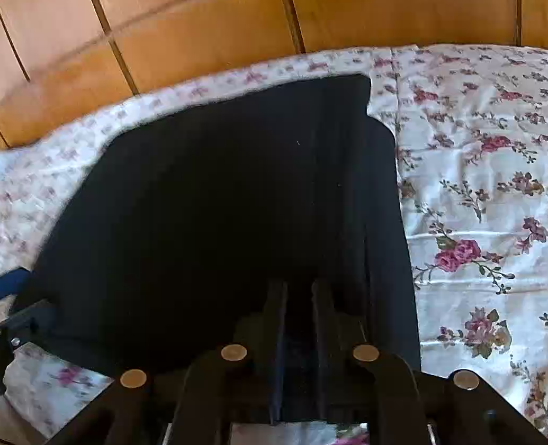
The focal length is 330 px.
From where the picture was taken, the spot at (423, 268) is about 16.7cm away.
The additional distance from the camera to the spot at (502, 348), beyond the spot at (348, 418), is 5.6cm.
Measured point to point, the spot at (215, 13) and the spot at (502, 348) are 60.7cm apart.
In camera coordinates, the spot at (275, 324) has a depth of 8.9cm.
In the depth comparison of the spot at (336, 71) and the spot at (248, 23), the closer one is the spot at (336, 71).
